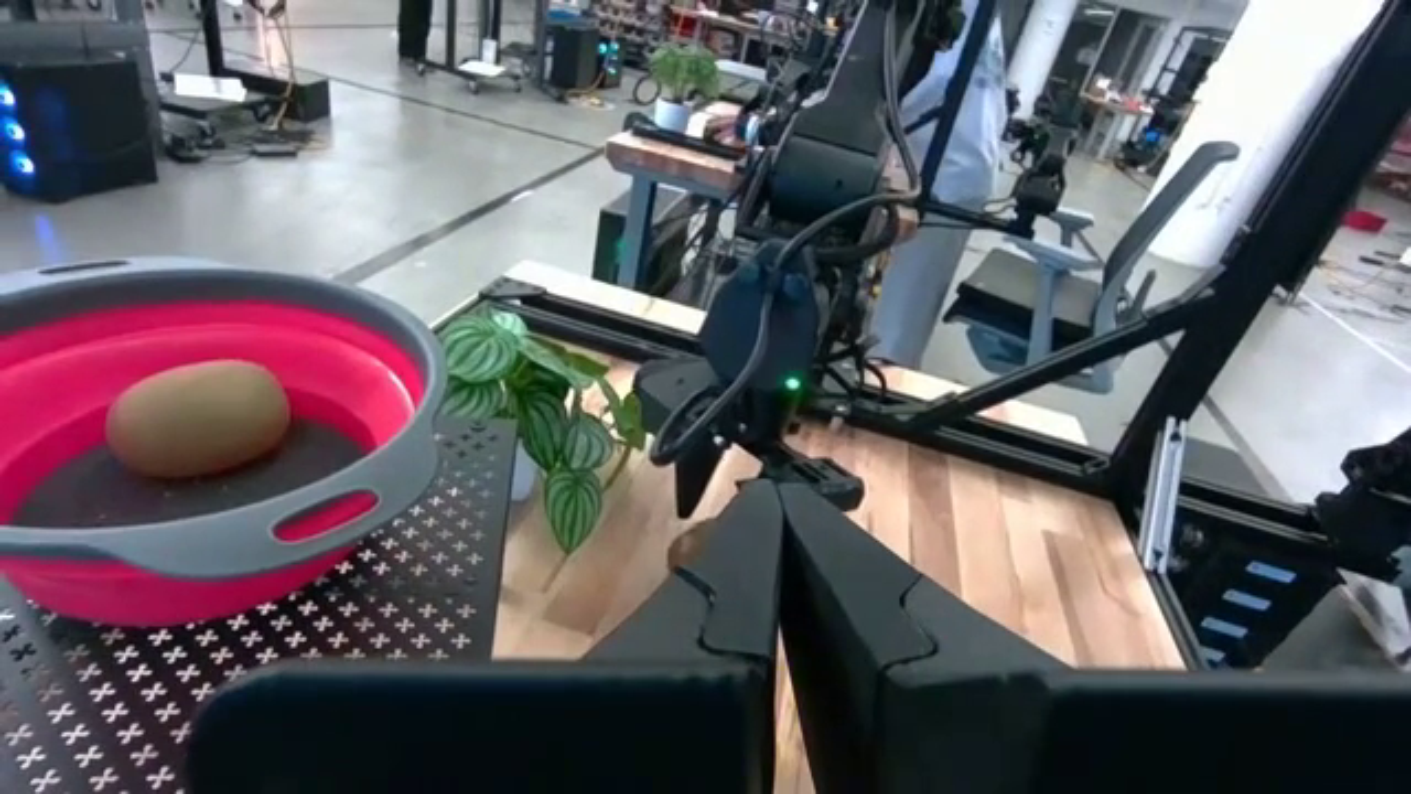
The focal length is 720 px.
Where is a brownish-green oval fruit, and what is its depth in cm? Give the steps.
Position in the image: (199, 420)
Edge pixels: (188, 367), (206, 474)
Size in pixels = sqrt((206 - 188)**2 + (474 - 367)**2) = 109 px
Real size ~ 5.0 cm
Distance from the camera = focal length * real size / size in pixels = 720 * 5.0 / 109 = 33.0 cm
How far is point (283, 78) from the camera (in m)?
3.821
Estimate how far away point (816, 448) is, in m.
0.737
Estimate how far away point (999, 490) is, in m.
0.739
